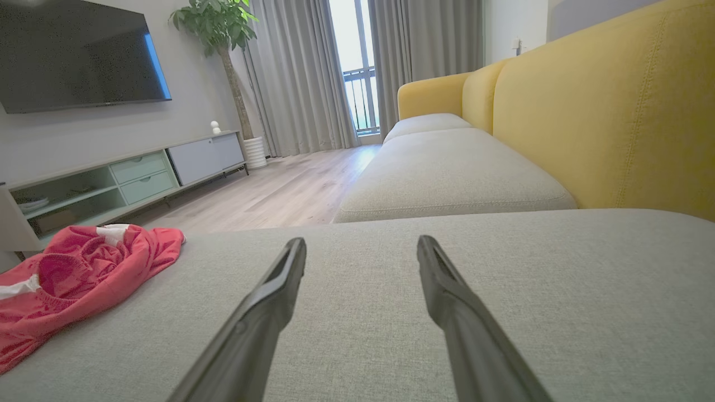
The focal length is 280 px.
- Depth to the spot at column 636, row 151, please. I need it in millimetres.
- about 469 millimetres
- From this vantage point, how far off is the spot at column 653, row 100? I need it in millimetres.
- about 428 millimetres
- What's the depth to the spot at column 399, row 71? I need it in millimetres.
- about 3378 millimetres
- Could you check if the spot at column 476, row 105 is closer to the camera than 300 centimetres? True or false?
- true
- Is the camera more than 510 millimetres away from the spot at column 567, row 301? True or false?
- false
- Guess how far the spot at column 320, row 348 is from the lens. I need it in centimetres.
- about 24.1 centimetres
